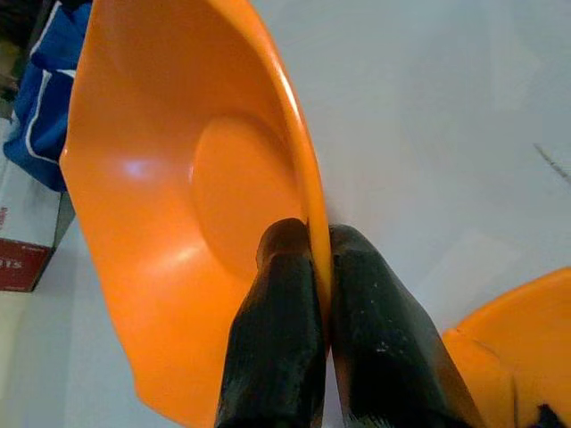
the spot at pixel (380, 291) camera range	6.3 cm
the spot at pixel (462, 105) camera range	13.0 cm
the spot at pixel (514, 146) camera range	11.4 cm
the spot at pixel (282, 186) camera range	15.0 cm
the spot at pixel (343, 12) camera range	19.4 cm
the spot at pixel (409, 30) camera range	15.8 cm
